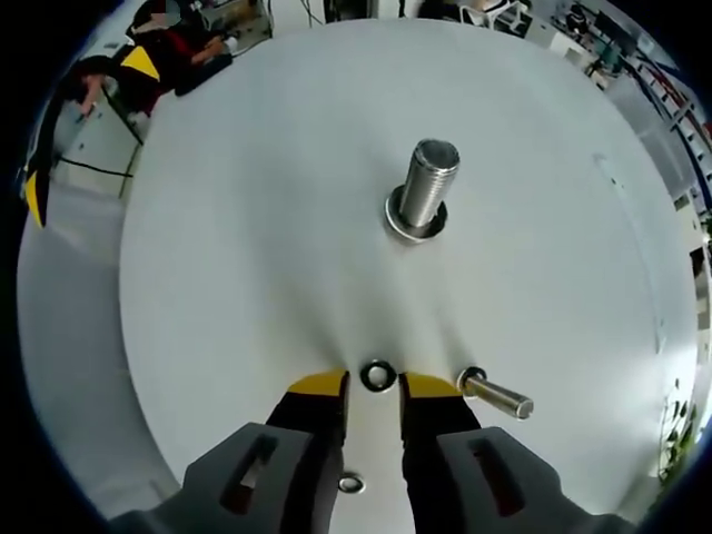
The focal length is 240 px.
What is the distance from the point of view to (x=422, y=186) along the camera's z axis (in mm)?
91

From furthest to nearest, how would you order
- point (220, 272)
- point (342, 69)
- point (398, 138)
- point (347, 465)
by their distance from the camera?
1. point (342, 69)
2. point (398, 138)
3. point (220, 272)
4. point (347, 465)

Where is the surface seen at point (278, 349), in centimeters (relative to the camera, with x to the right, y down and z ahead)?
(-5.0, 4.6, 12.7)

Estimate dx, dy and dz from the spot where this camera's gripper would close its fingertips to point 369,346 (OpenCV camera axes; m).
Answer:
(-0.001, -0.020, 0.002)

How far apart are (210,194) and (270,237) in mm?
77

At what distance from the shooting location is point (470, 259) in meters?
0.137

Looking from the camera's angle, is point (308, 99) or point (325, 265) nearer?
point (325, 265)

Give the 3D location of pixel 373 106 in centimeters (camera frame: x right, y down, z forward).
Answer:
(0.8, -14.7, 17.2)

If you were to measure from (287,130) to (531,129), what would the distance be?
245 millimetres

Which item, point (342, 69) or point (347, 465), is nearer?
point (347, 465)

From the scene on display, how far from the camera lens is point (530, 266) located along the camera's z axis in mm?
135

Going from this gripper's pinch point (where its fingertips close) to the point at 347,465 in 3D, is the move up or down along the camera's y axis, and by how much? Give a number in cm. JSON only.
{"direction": "down", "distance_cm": 5.7}

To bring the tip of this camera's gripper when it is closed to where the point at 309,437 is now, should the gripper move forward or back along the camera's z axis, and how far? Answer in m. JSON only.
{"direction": "back", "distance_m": 0.070}

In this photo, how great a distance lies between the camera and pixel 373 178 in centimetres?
15.2

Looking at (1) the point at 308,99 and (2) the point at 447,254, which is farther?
(1) the point at 308,99

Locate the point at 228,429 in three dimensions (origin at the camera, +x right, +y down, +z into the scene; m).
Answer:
(-0.092, 0.107, 0.114)

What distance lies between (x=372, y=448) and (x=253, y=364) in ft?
0.290

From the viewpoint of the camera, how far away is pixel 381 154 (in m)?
0.157

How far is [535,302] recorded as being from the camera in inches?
5.11

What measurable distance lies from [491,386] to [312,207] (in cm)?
14.7

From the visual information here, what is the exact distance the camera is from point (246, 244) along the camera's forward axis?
5.64 inches

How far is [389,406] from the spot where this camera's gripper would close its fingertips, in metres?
0.019

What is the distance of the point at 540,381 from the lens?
0.117 m

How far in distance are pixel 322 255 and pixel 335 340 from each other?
2.01 inches

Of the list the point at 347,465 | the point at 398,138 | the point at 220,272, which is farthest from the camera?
the point at 398,138

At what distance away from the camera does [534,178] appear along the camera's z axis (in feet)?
0.502

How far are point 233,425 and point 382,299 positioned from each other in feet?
0.432
